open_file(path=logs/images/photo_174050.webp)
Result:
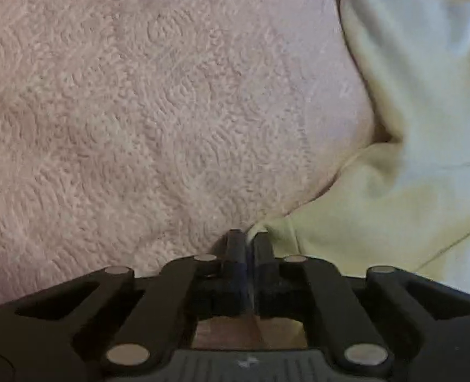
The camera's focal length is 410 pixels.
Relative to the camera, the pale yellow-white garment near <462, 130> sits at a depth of 0.212 meters.
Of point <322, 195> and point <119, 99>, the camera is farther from point <322, 195>.
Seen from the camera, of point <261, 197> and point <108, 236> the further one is point <261, 197>.
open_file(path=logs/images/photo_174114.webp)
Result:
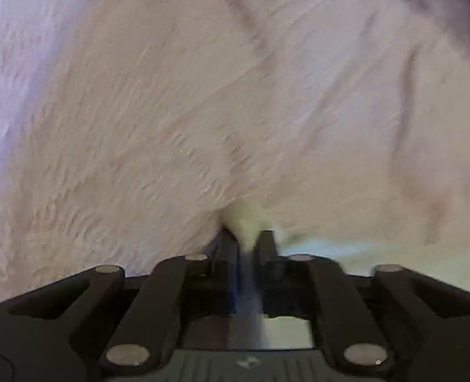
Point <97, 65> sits 0.147 meters from the camera.
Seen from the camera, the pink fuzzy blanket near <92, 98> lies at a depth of 0.141 meters.
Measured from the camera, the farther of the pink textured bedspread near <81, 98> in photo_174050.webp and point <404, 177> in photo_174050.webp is point <404, 177> in photo_174050.webp.
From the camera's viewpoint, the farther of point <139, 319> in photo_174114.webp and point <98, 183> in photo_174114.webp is point <98, 183> in photo_174114.webp.
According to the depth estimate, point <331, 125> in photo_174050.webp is 0.173 meters from the camera.
